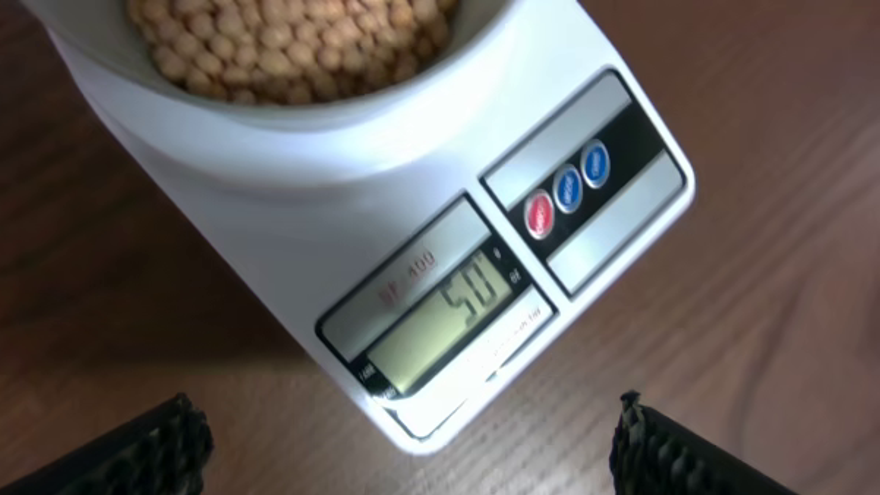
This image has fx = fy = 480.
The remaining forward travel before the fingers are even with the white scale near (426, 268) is 71 mm.
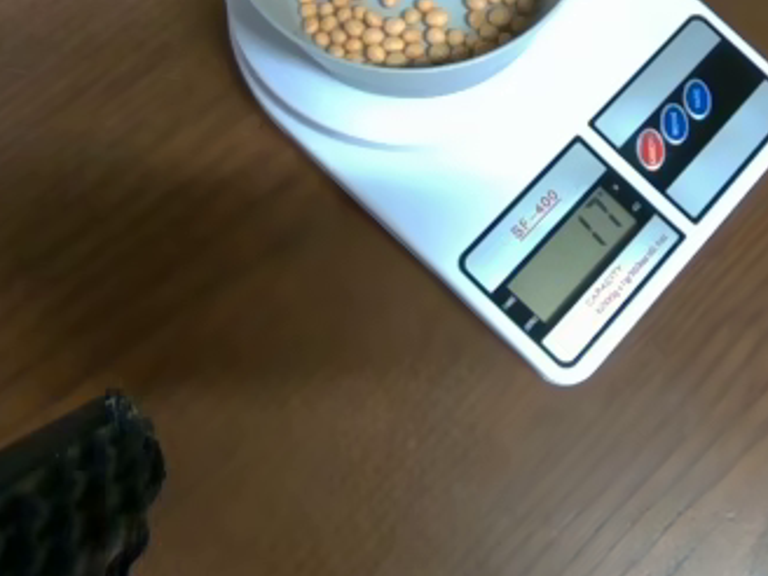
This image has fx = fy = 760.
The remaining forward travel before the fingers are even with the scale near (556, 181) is 183 mm.
